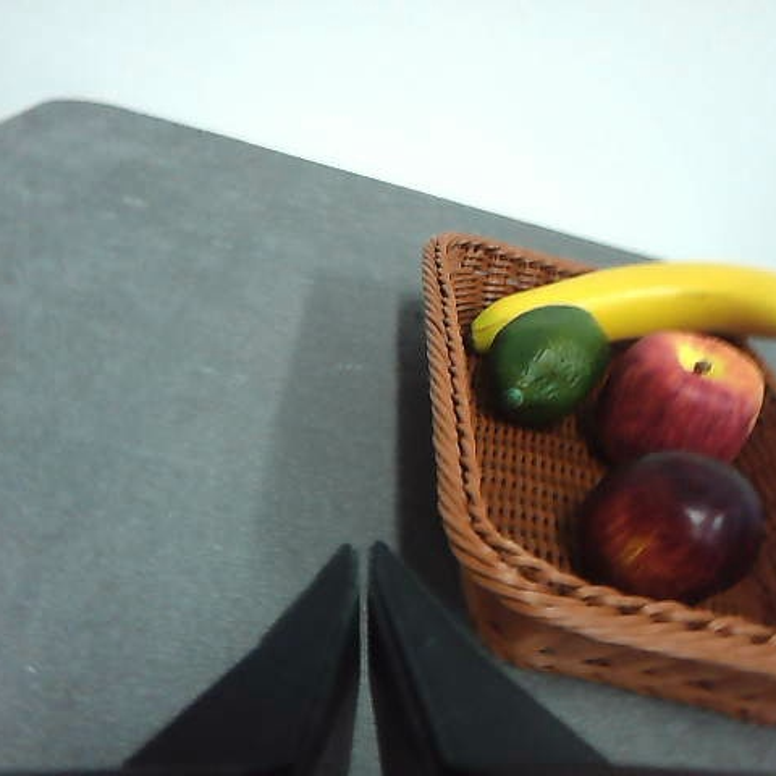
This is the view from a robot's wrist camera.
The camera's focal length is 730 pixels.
Is the gripper going to be short of the dark maroon plum even after moving 6 centimetres in the direction it points?
Yes.
distance from fingertips to the banana? Tell me briefly.
About 34.2 centimetres straight-line.
Relative to the gripper, how far over to the left or right is the dark maroon plum? Tell me briefly.
11.2 centimetres right or so.
how far is the hand from the red-and-yellow apple at the finger tips
Tell me briefly.
About 25.3 centimetres from the red-and-yellow apple.
